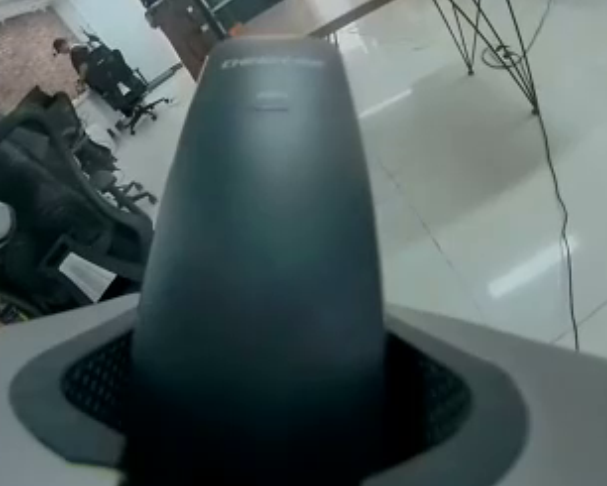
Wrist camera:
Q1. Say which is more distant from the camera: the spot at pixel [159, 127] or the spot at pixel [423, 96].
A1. The spot at pixel [159, 127] is further away.

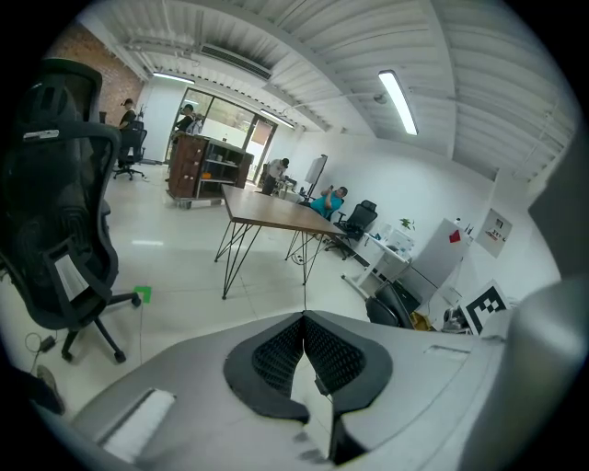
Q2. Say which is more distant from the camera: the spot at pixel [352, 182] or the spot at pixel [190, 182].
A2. The spot at pixel [352, 182] is further away.

